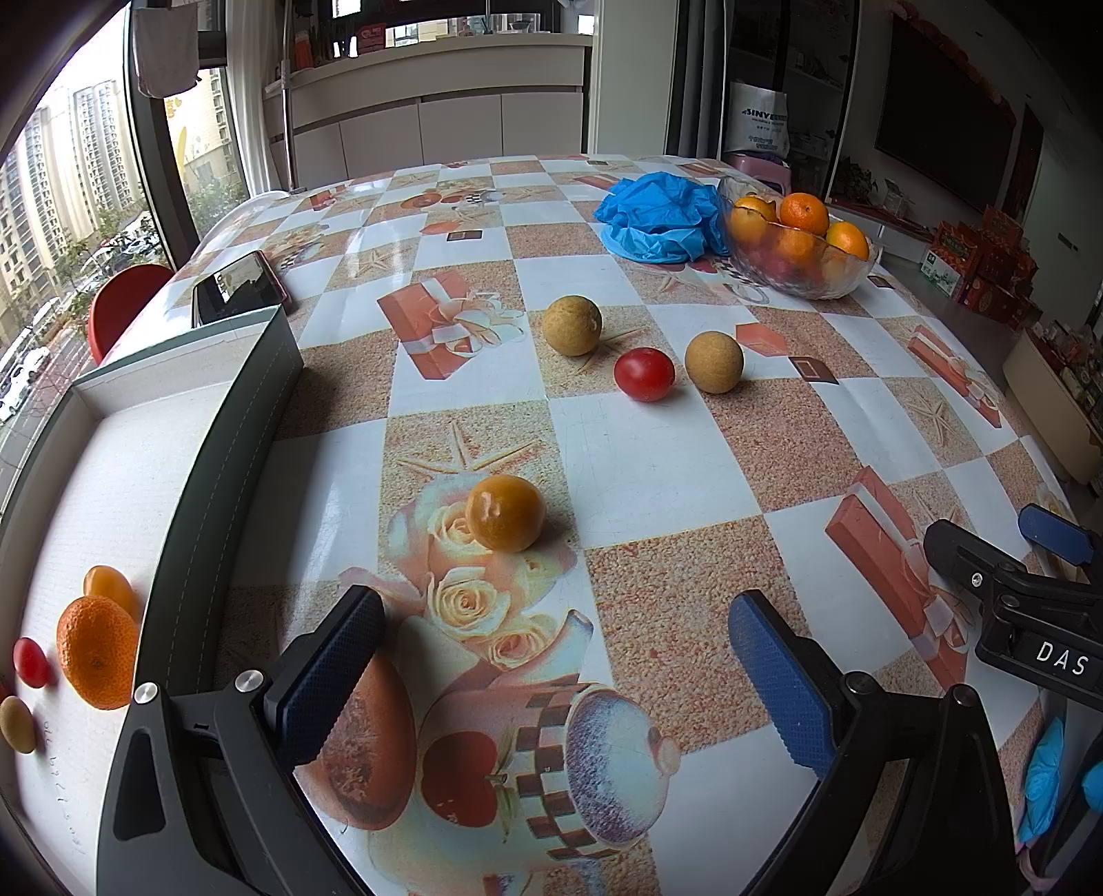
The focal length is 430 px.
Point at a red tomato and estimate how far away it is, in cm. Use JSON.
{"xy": [641, 371], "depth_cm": 15.3}
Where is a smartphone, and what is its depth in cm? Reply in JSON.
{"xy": [247, 284], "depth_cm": 23.1}
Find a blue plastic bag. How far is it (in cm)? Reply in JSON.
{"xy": [664, 219], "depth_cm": 24.0}
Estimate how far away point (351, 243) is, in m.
0.279
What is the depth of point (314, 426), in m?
0.155
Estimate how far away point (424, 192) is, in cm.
36.3
